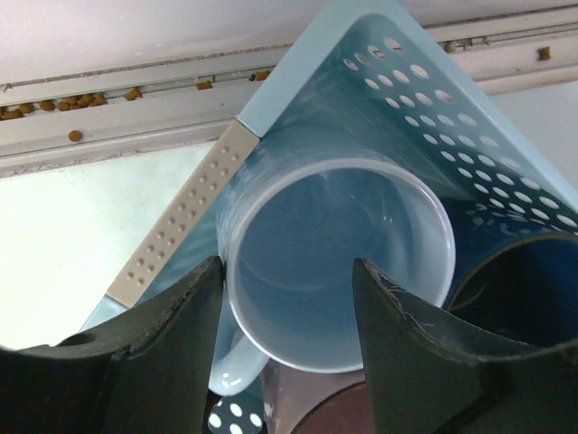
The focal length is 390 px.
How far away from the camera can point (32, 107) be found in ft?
0.79

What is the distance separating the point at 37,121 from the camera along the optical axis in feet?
0.78

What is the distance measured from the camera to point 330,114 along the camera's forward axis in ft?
0.70

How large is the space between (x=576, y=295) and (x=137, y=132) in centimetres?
26.2

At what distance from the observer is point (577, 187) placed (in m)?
0.26

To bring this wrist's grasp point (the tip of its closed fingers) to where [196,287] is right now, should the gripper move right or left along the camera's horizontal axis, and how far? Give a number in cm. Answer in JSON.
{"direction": "left", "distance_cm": 2.5}

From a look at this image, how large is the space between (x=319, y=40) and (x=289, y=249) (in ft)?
0.43

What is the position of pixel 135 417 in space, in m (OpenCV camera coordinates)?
(-0.026, 0.033, 0.065)

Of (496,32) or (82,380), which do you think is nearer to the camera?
(82,380)

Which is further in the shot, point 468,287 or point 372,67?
point 468,287

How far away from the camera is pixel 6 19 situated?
0.21 m

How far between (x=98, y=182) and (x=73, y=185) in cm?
1.3

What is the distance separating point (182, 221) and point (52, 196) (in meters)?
0.11

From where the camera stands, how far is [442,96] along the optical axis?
0.15 m

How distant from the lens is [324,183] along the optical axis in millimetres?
224

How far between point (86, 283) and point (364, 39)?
0.19 metres

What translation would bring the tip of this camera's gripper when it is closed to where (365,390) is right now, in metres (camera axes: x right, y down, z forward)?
(0.033, 0.053, 0.013)

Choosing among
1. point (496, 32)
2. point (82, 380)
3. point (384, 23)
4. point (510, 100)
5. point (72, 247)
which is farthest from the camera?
point (496, 32)

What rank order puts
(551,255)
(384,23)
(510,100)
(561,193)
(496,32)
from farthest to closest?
(496,32) > (510,100) > (551,255) > (561,193) > (384,23)

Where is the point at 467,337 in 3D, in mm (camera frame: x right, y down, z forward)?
(33, 22, 72)

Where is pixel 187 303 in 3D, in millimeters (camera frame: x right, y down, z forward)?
(-25, 22, 97)

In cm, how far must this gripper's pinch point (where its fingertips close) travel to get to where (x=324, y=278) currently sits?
9.4

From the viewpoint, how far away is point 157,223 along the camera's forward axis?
5.38 inches

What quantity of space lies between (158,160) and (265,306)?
0.10m

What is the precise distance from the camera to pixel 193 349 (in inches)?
3.93

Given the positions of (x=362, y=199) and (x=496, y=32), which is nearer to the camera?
(x=362, y=199)

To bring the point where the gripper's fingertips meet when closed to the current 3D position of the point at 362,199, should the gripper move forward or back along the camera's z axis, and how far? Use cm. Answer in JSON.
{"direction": "forward", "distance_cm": 8.0}
